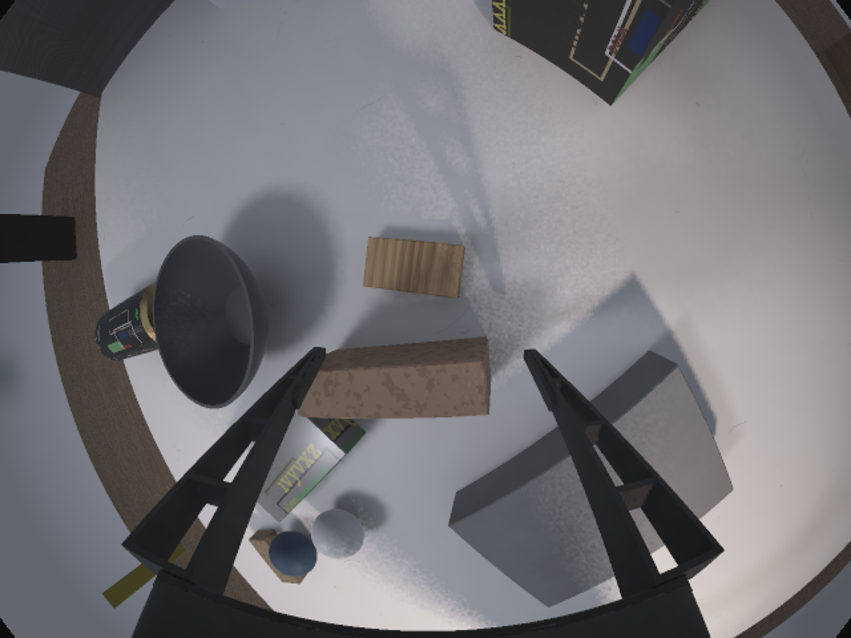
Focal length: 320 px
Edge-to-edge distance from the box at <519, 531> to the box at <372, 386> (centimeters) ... 5.0
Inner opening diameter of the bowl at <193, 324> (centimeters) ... 10.3
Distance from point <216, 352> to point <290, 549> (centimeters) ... 16.6
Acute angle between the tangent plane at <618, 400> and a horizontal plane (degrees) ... 90
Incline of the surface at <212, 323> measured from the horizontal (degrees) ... 48
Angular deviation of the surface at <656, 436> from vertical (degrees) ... 90
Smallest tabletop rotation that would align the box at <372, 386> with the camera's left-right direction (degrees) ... 7
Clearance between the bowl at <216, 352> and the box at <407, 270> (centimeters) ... 5.8
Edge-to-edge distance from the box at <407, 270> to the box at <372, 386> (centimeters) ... 2.3
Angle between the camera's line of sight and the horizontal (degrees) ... 76
